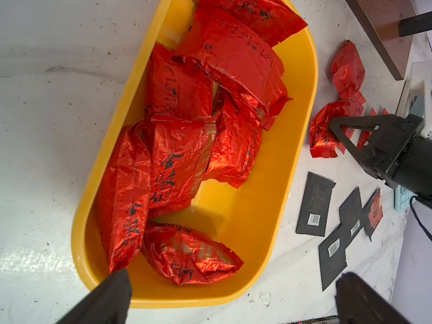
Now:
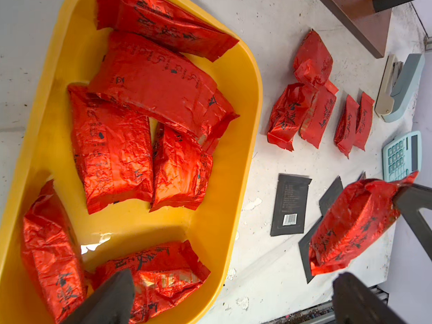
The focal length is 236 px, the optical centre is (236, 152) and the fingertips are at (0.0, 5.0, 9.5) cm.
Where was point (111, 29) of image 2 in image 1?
[192, 2]
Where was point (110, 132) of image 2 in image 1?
[182, 91]
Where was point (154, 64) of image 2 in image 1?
[238, 38]
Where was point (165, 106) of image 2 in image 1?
[245, 77]
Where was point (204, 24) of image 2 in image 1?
[282, 3]
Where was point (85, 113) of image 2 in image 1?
[163, 69]
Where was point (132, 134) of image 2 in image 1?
[199, 98]
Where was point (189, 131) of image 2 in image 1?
[260, 103]
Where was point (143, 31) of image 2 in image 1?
[224, 3]
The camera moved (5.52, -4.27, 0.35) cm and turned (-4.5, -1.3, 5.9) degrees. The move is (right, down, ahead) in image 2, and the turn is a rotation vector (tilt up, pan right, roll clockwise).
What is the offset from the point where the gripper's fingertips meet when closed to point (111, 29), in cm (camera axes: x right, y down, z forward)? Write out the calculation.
Same point in image 1: (192, 2)
Lens distortion: small
With the camera's turn undone = (192, 2) rotated by (4.5, 1.3, -5.9) degrees = (178, -19)
Disparity in x = 178 − 111 = 67 px
Pixels from centre = 178 − 236 = -58 px
Depth = (focal length × move right − pixels from centre × move ahead) / disparity = (236 × 5.52 − (-58) × 0.35) / 67 = (1302.72 − (-20.3)) / 67 = 1323.02 / 67 = 19.7 cm
Right of the camera ≈ -10.4 cm
Down from the camera ≈ -9.6 cm
From the fingertips = (right, down, depth) − fingertips = (-10.4, -9.6, 19.7) − (0.0, 5.0, 9.5) = (-10.4, -14.6, 10.2) cm
Between the fingers? no
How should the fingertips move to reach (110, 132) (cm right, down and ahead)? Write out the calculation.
Same point in image 1: (182, 91)
Lens distortion: small
With the camera's turn undone = (182, 91) rotated by (4.5, 1.3, -5.9) degrees = (179, 77)
Disparity in x = 179 − 110 = 69 px
Pixels from centre = 179 − 236 = -57 px
Depth = (focal length × move right − pixels from centre × move ahead) / disparity = (236 × 5.52 − (-57) × 0.35) / 69 = (1302.72 − (-19.95)) / 69 = 1322.67 / 69 = 19.2 cm
Right of the camera = (x − centre x) × depth / focal length = (110 − 236) × 19.2 / 236 = -10.3 cm
Down from the camera = (y − centre y) × depth / focal length = (132 − 152) × 19.2 / 236 = -1.6 cm
From the fingertips = (right, down, depth) − fingertips = (-10.3, -1.6, 19.2) − (0.0, 5.0, 9.5) = (-10.3, -6.6, 9.7) cm
Between the fingers? no
